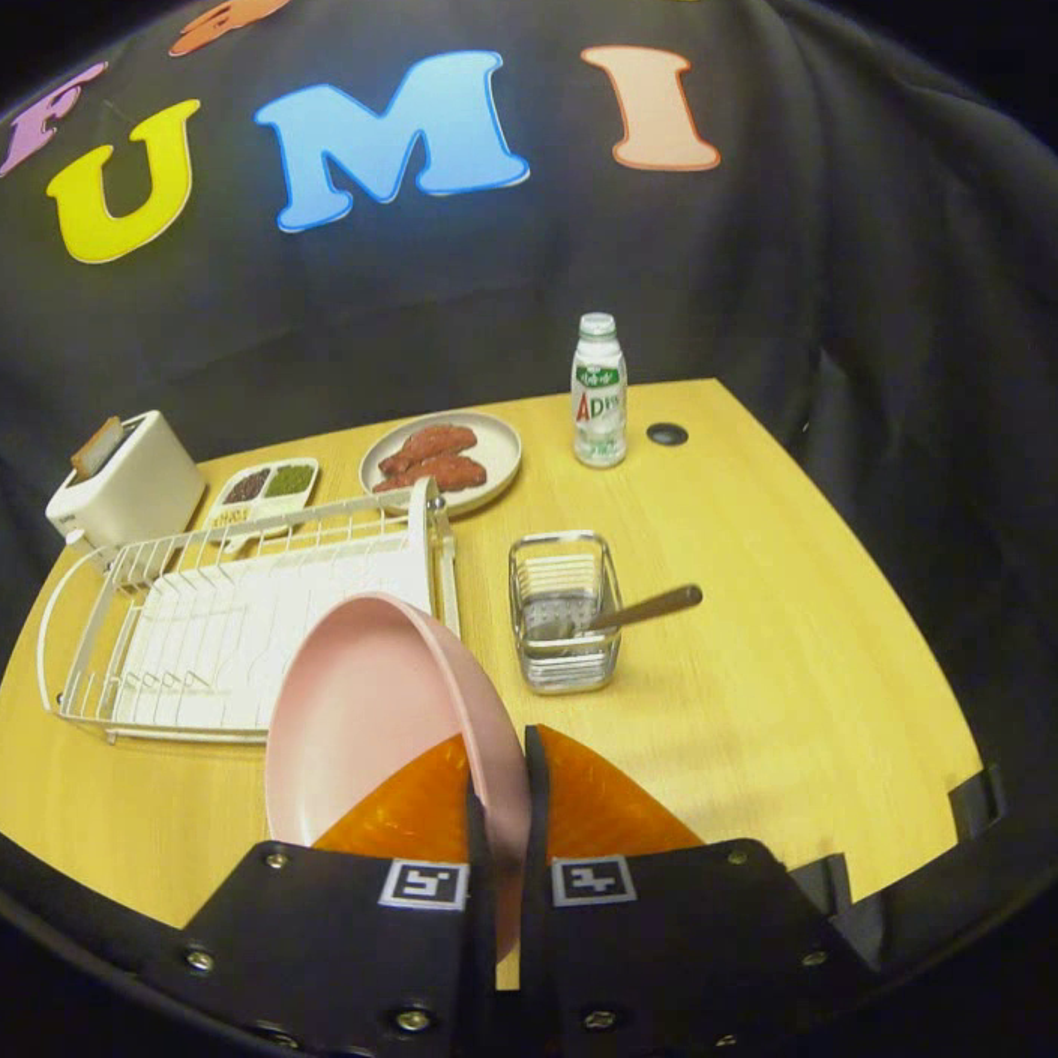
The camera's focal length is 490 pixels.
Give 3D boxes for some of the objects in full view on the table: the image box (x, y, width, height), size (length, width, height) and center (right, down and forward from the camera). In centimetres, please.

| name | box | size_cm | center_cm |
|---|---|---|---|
| metal wire basket | [509, 530, 111, 163] | [19.3, 7.9, 9.6] | [2.5, 4.3, 39.1] |

